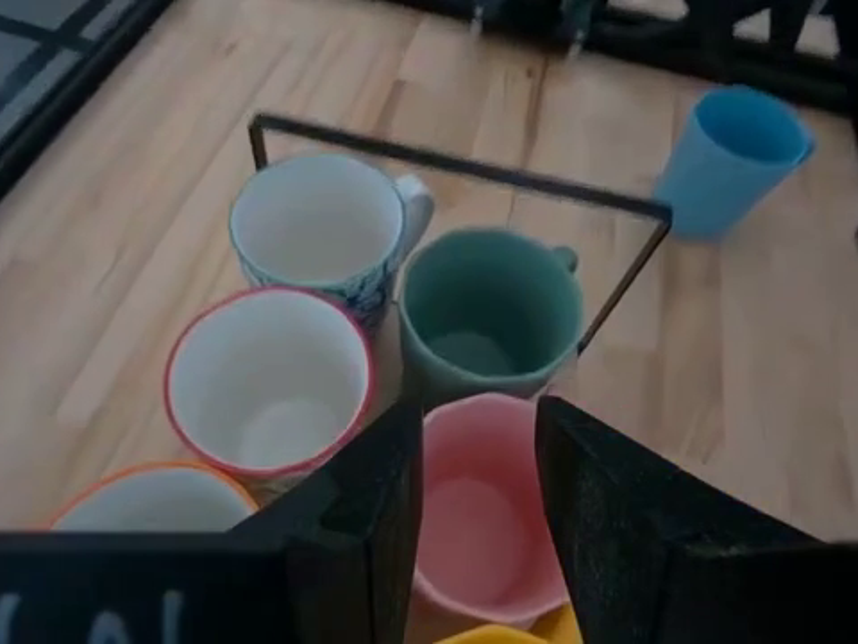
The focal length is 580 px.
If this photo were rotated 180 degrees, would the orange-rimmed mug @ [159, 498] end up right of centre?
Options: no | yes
yes
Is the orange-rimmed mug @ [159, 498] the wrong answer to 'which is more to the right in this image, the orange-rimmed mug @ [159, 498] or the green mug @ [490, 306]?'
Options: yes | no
yes
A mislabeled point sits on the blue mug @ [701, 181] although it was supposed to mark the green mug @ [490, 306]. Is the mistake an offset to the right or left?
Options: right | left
right
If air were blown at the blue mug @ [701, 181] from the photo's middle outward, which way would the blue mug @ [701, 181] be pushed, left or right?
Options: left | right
right
